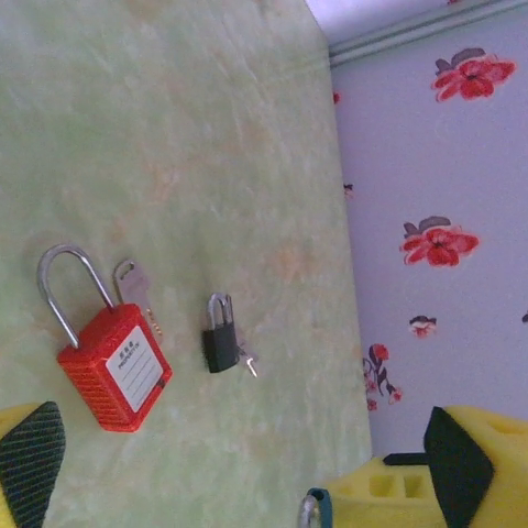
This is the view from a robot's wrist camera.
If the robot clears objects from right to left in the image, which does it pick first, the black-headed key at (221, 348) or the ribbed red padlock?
the black-headed key
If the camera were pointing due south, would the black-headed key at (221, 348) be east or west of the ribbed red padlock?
west
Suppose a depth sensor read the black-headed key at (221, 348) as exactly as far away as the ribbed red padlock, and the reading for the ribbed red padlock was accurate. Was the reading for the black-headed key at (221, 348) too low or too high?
too low
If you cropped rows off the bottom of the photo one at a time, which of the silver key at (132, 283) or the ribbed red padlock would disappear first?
the ribbed red padlock
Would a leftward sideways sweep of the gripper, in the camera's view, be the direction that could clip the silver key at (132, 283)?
yes
